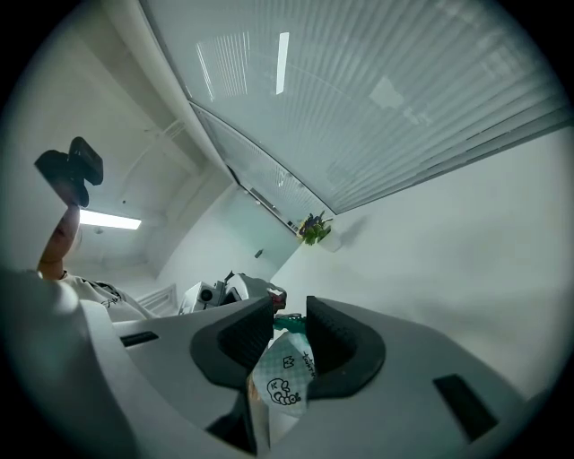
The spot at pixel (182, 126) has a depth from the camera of 144.9 cm.
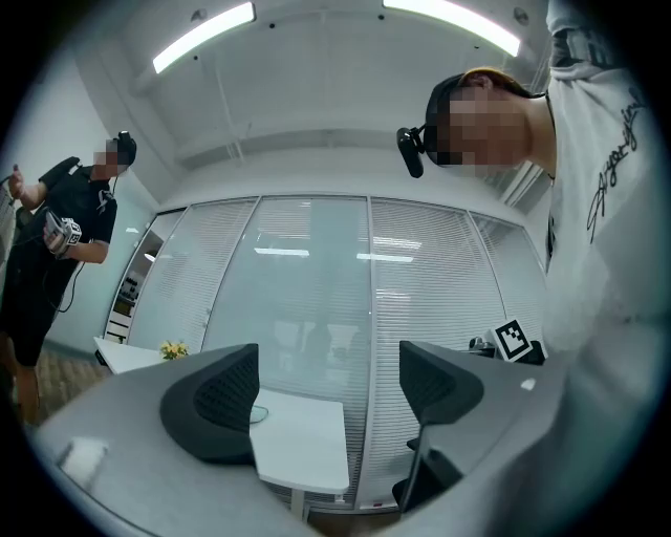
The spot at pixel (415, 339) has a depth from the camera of 81.1 cm.
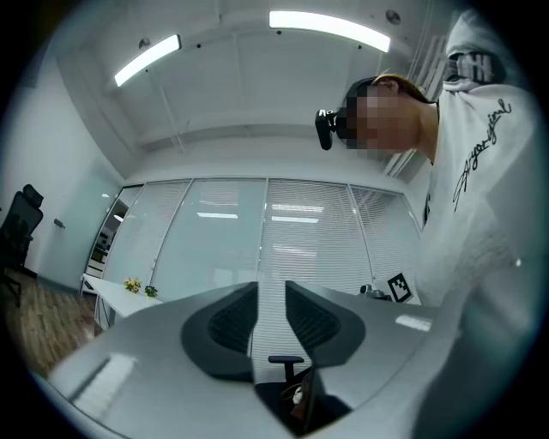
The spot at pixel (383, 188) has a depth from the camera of 153.7 cm.
